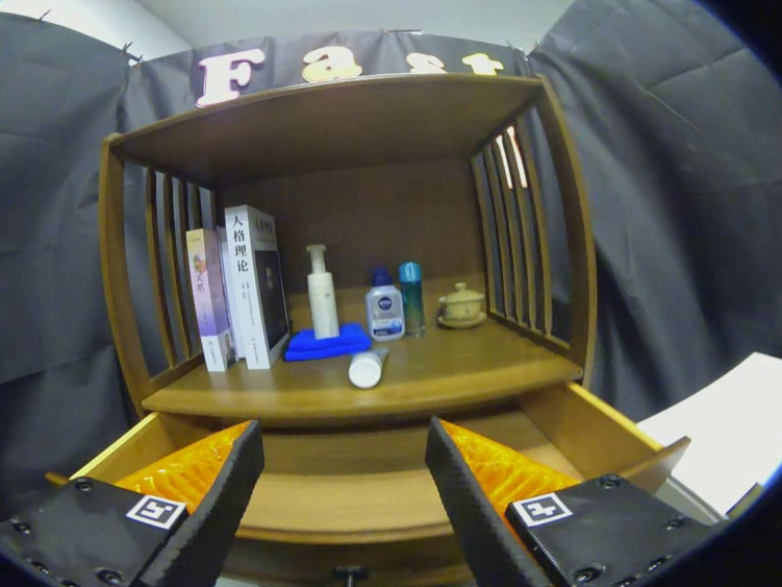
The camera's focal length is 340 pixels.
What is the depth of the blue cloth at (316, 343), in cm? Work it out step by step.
Physical size: about 13.0 cm
Edge pixels: (286, 348), (368, 337)
Apparent size = sqrt((368 - 286)^2 + (348 - 337)^2) = 83 px
Distance from the camera = focal length * physical size / apparent size = 340 * 13.0 / 83 = 53.3 cm
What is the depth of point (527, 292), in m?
0.49
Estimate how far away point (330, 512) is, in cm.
28.1
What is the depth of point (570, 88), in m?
0.94
